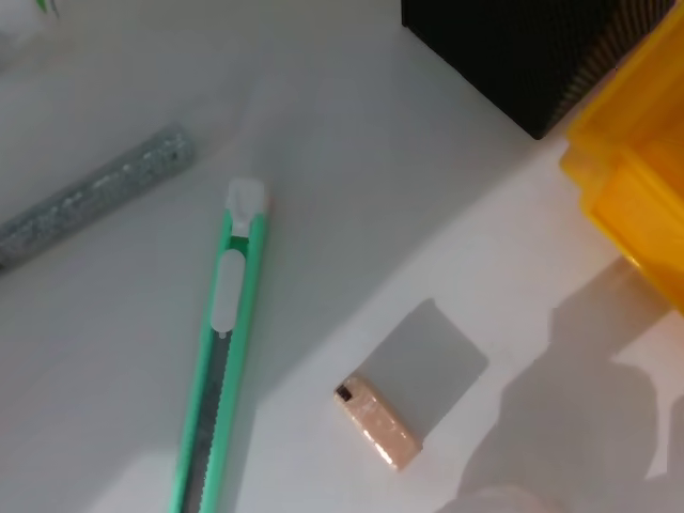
In this picture, how far from the camera is the spot at x=509, y=173? -> about 9.3 inches
Find the distance between the spot at x=144, y=404 and the camera. -> about 8.9 inches
Please give distance of the spot at x=511, y=222 from the spot at x=283, y=441. -> about 4.4 inches
Tell me whether the spot at x=283, y=441 is closer to the camera than the spot at x=143, y=16. Yes or no? -> yes
How far is the spot at x=143, y=16 away from the spot at x=509, y=173? -> about 6.2 inches
